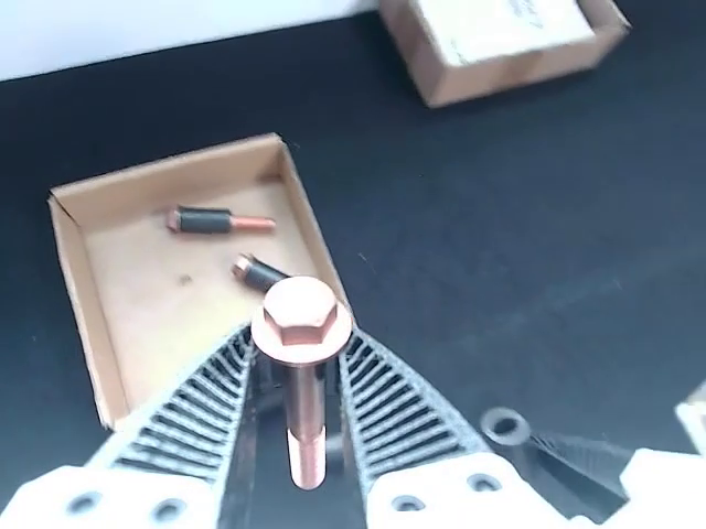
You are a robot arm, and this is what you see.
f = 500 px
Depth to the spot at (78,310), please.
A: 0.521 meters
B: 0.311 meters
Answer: B: 0.311 meters
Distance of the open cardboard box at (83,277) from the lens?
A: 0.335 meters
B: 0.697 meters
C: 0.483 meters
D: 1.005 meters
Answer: A: 0.335 meters
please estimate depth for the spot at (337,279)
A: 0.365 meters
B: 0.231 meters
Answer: A: 0.365 meters
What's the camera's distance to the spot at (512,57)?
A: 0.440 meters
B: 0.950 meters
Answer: A: 0.440 meters
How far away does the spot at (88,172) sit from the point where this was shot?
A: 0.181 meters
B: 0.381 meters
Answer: B: 0.381 meters
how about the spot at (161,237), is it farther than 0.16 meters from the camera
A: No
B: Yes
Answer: B: Yes
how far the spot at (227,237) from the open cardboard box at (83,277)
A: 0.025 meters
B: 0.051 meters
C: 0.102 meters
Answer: C: 0.102 meters
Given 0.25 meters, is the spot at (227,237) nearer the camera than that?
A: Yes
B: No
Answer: B: No
